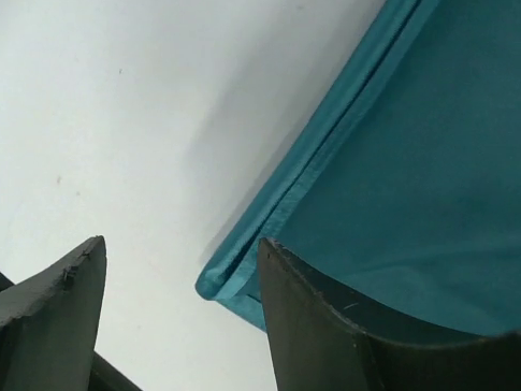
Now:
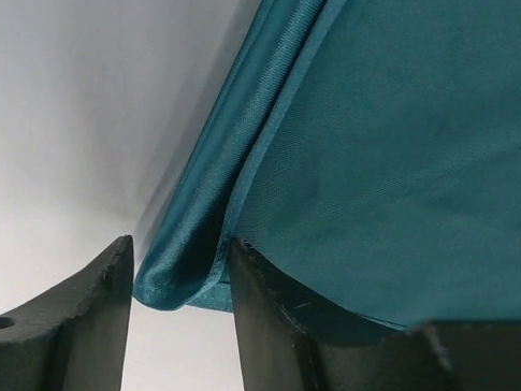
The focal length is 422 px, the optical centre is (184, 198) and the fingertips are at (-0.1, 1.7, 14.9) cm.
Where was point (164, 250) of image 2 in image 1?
[222, 259]
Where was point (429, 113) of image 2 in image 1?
[438, 200]
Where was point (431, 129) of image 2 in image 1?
[437, 214]
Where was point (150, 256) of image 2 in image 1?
[211, 260]
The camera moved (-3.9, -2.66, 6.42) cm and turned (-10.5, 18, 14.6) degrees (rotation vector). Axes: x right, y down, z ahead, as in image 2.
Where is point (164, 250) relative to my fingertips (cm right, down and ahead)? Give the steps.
In image 1: (222, 259)
Lens distortion: small
Corrected for the turn = (222, 259) rotated by (10.5, -18, -14.6) degrees = (94, 187)
Disparity in x = 94 − 164 = -70 px
Pixels from centre = 94 − 184 = -90 px
Depth = (focal length × move right − pixels from centre × move ahead) ÷ disparity = (422 × (-3.9) − (-90) × 6.42) ÷ (-70) = (-1645.8 − (-577.8)) ÷ (-70) = -1068 ÷ (-70) = 15.3 cm
Right of the camera = (x − centre x) × depth ÷ focal length = (164 − 184) × 15.3 ÷ 422 = -0.7 cm
Down from the camera = (y − centre y) × depth ÷ focal length = (250 − 198) × 15.3 ÷ 422 = 1.9 cm
From the fingertips = (right, down, depth) − fingertips = (-0.7, 1.9, 15.3) − (-0.1, 1.7, 14.9) = (-0.6, 0.2, 0.4) cm
If I closed now, would that point be between the fingertips? yes
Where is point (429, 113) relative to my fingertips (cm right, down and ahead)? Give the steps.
In image 1: (438, 200)
Lens distortion: small
Corrected for the turn = (438, 200) rotated by (10.5, -18, -14.6) degrees = (271, 84)
Disparity in x = 271 − 429 = -158 px
Pixels from centre = 271 − 184 = 87 px
Depth = (focal length × move right − pixels from centre × move ahead) ÷ disparity = (422 × (-3.9) − 87 × 6.42) ÷ (-158) = (-1645.8 − 558.54) ÷ (-158) = -2204.34 ÷ (-158) = 14.0 cm
Right of the camera = (x − centre x) × depth ÷ focal length = (429 − 184) × 14.0 ÷ 422 = 8.1 cm
Down from the camera = (y − centre y) × depth ÷ focal length = (113 − 198) × 14.0 ÷ 422 = -2.8 cm
From the fingertips = (right, down, depth) − fingertips = (8.1, -2.8, 14.0) − (-0.1, 1.7, 14.9) = (8.2, -4.5, -0.9) cm
If I closed now, would that point be between the fingertips? no
